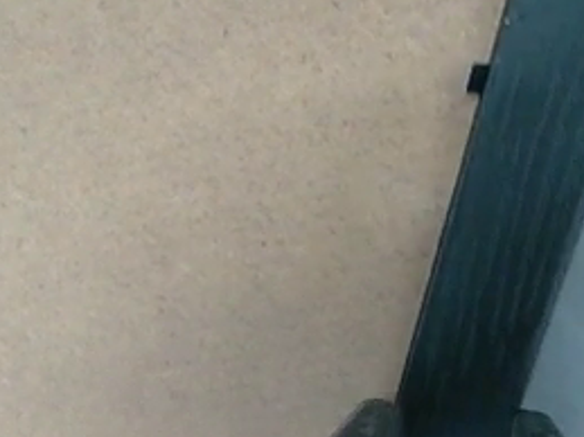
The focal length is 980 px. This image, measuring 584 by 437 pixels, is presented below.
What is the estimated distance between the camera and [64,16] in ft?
0.51

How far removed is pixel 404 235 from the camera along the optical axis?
0.482ft

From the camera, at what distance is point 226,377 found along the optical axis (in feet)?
0.54

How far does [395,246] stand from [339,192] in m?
0.01

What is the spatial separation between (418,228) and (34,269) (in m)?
0.07

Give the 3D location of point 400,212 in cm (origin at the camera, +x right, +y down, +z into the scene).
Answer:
(1.7, -0.1, 14.6)

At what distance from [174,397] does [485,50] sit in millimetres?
78

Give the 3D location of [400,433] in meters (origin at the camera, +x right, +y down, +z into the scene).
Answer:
(0.016, 0.032, 0.143)

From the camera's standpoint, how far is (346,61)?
143mm

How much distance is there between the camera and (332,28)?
0.468ft

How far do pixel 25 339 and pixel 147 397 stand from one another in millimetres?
24

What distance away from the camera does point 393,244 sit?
5.82 inches

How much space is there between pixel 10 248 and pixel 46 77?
0.03 m

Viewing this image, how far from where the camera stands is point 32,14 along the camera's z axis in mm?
158

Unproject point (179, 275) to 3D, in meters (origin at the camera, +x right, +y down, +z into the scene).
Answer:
(-0.017, 0.010, 0.161)

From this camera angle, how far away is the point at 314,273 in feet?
0.50

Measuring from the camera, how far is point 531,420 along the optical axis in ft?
0.43
